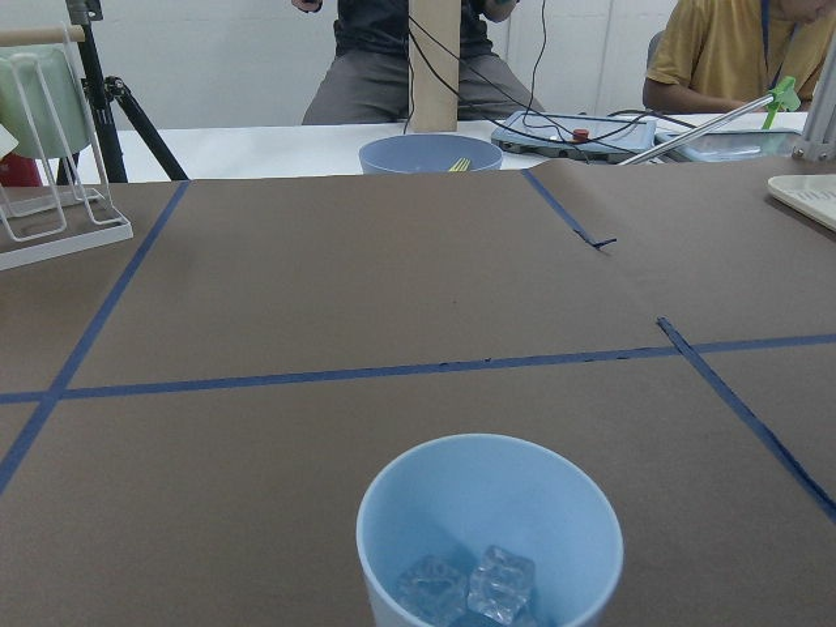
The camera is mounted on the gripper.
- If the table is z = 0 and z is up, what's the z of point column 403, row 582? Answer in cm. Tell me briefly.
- Point column 403, row 582 is 4.0 cm above the table.
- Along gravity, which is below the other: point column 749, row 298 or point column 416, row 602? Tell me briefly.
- The one that's lower is point column 749, row 298.
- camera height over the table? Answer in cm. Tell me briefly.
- The camera is 22.7 cm above the table.
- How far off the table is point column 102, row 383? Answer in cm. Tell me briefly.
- Relative to the table, the height of point column 102, row 383 is 0.0 cm.
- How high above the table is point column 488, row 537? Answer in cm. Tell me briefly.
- Measured up from the table, point column 488, row 537 is at 4.6 cm.
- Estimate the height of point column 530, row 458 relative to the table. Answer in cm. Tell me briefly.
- Point column 530, row 458 is 8.1 cm above the table.
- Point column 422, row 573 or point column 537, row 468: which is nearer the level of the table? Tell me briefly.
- The one that's lower is point column 422, row 573.
